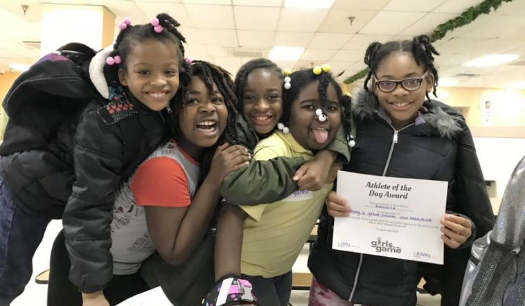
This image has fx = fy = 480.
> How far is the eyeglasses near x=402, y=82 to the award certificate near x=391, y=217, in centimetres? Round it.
35cm
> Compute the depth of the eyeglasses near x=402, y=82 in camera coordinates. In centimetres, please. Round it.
Roughly 124cm from the viewpoint.
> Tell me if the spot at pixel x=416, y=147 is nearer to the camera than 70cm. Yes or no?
No
